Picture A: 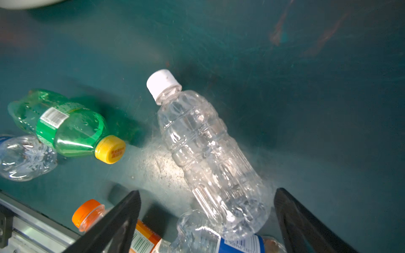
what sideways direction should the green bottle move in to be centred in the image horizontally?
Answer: Right.
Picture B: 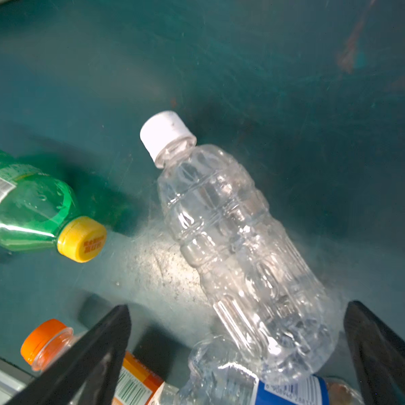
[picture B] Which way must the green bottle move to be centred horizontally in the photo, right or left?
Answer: Right.
